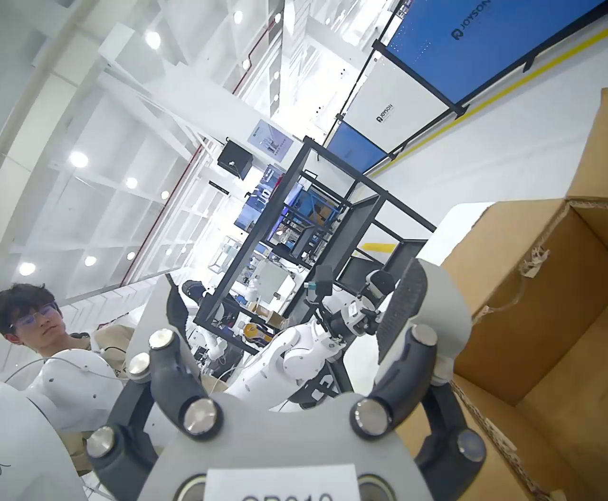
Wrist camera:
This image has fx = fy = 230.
Which one is closer up, the box wall at pixel (522, 309) or the spot at pixel (290, 384)?
Answer:
The box wall at pixel (522, 309)
More than 3.4 centimetres between the camera and the spot at pixel (138, 448)? Write 1 for yes and 0 for no.
Answer:
1
So how far away from us is the spot at pixel (527, 321) in this picture? I need it in cm.
Answer:
Around 24.3 centimetres
Can you tell how far the spot at pixel (397, 363) is from the camera? I need it in cm.
Answer:
Around 6.7 centimetres
How far away does the spot at pixel (308, 343) sit from the point where this was shot? I need it in cm.
Answer:
Around 45.6 centimetres
